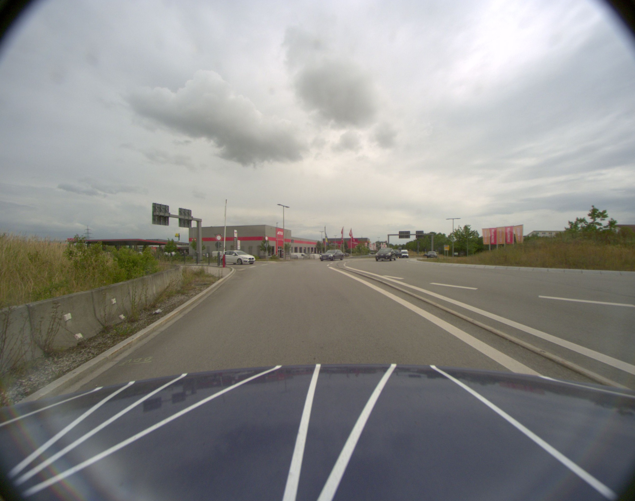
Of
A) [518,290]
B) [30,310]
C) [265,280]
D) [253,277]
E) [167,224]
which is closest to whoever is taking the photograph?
[30,310]

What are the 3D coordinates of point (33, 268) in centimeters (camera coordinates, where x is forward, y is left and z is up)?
(573, 734, -41)

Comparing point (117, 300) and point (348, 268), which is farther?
point (348, 268)

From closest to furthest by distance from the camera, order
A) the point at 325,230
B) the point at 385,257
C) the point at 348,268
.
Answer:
the point at 348,268 → the point at 385,257 → the point at 325,230

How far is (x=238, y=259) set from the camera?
23.5 meters

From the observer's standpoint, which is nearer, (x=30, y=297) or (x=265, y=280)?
(x=30, y=297)

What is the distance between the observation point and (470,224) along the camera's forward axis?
229 ft

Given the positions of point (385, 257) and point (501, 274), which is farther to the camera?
point (385, 257)

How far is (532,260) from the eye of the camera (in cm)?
1503

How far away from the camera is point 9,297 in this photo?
4671mm

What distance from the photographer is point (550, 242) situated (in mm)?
16850

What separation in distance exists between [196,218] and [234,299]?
35066 mm

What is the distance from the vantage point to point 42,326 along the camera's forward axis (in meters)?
3.20

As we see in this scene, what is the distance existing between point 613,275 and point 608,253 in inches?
253

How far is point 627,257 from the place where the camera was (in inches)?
510

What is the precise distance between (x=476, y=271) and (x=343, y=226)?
36458mm

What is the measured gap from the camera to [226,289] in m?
8.89

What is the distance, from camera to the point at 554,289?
7751mm

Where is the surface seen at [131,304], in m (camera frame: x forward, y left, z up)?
(4.71, 3.95, -1.10)

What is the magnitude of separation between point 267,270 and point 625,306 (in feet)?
52.2

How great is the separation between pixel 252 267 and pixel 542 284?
18108 millimetres

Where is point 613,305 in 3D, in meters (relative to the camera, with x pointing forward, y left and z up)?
(5.76, -7.62, -1.35)

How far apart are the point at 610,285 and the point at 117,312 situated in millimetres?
14782
